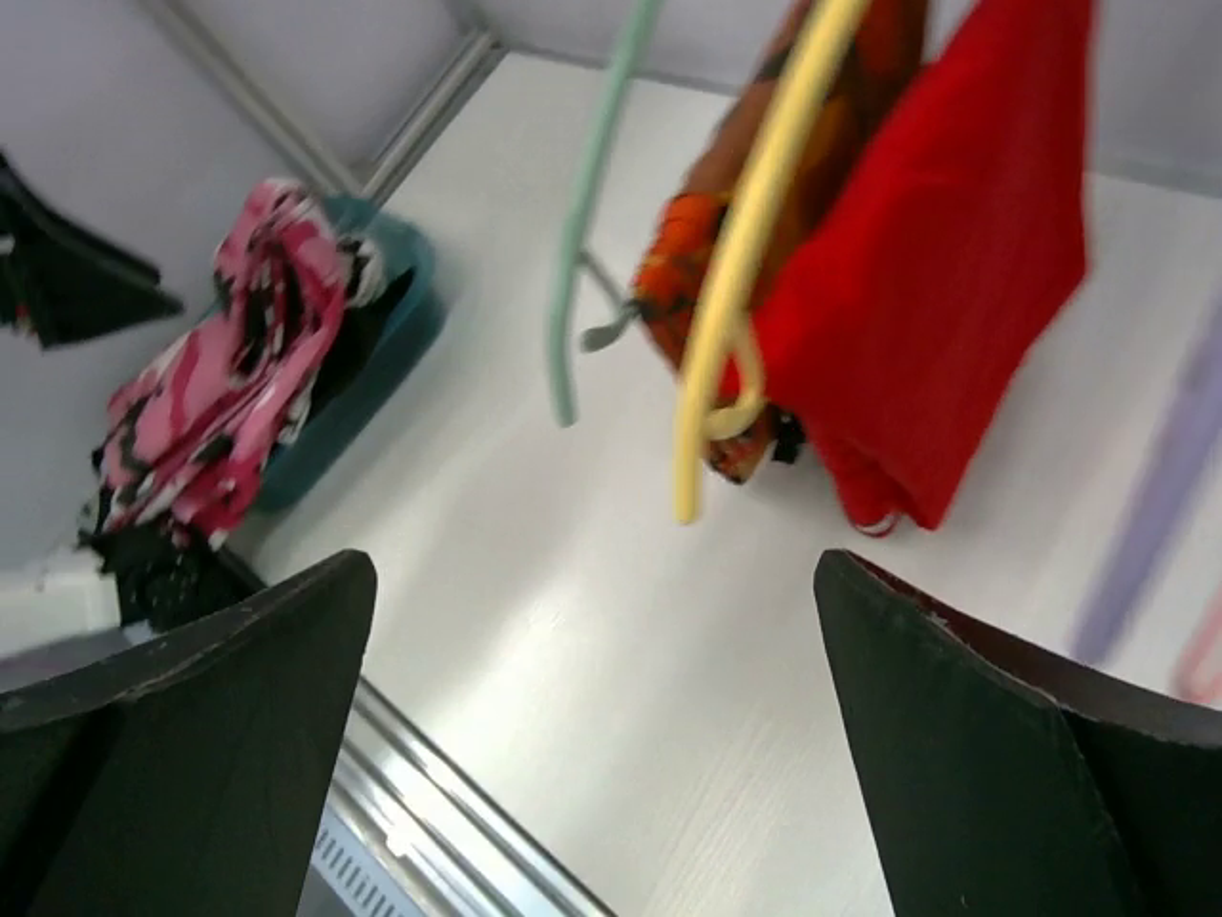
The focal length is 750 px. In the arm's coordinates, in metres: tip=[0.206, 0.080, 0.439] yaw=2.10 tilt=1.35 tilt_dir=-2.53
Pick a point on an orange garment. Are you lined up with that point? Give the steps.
Orange garment: pixel (690, 289)
Going straight down, the gripper lands at: (803, 762)
Offset right in the picture ≈ -0.005 m
Offset up in the picture ≈ 0.182 m
Picture right, in the arm's axes = (cos(yaw), sin(yaw)) = (cos(2.10), sin(2.10)) = (-0.505, 0.863)
Picture up, in the arm's axes = (-sin(yaw), cos(yaw)) = (-0.863, -0.505)
Move = offset right * picture right + offset up * picture up = -0.005 * (-0.505, 0.863) + 0.182 * (-0.863, -0.505) = (-0.155, -0.096) m
New position = tip + move = (0.206, 0.080) + (-0.155, -0.096) = (0.051, -0.016) m
Distance to move = sqrt((-0.155)^2 + (-0.096)^2) = 0.182 m
Lined up (within 0.02 m)? 0.182 >= 0.02, so no
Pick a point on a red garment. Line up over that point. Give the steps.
Red garment: pixel (936, 289)
Going straight down, the gripper lands at: (803, 762)
Offset right in the picture ≈ 0.103 m
Offset up in the picture ≈ 0.172 m
Picture right, in the arm's axes = (cos(yaw), sin(yaw)) = (cos(2.10), sin(2.10)) = (-0.505, 0.863)
Picture up, in the arm's axes = (-sin(yaw), cos(yaw)) = (-0.863, -0.505)
Move = offset right * picture right + offset up * picture up = 0.103 * (-0.505, 0.863) + 0.172 * (-0.863, -0.505) = (-0.200, 0.002) m
New position = tip + move = (0.206, 0.080) + (-0.200, 0.002) = (0.006, 0.082) m
Distance to move = sqrt((-0.200)^2 + 0.002^2) = 0.200 m
Lined up before the move (within 0.02 m)? 0.200 >= 0.02, so no
